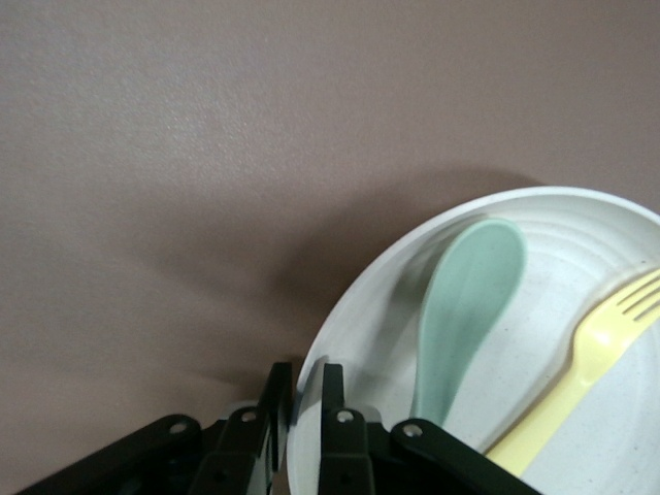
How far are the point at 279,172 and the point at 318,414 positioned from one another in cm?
9.4

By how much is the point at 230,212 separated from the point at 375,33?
0.091 m

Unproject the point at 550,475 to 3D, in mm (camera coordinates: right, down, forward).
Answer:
(99, 103, 181)

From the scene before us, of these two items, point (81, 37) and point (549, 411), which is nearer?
point (81, 37)

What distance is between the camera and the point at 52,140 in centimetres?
14.4

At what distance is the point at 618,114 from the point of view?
0.177 meters

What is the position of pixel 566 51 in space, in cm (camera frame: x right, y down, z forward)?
(10.0, -8.6, 16.9)

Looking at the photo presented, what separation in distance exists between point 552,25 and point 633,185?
0.081 metres

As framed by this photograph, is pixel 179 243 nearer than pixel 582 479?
Yes

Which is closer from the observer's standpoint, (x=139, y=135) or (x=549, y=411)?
(x=139, y=135)

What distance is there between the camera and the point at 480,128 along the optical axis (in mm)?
168

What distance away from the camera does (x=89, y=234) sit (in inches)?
5.93

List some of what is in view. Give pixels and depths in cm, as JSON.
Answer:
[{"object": "plate", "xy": [562, 242], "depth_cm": 16.0}, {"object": "fork", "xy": [583, 361], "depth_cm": 16.9}, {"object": "spoon", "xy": [464, 309], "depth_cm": 15.7}]

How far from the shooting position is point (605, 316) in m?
0.167

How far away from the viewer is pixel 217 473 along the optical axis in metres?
0.090

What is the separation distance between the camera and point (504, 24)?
6.43 inches

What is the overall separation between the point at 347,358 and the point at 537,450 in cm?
9.6

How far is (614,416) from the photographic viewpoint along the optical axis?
0.591 feet
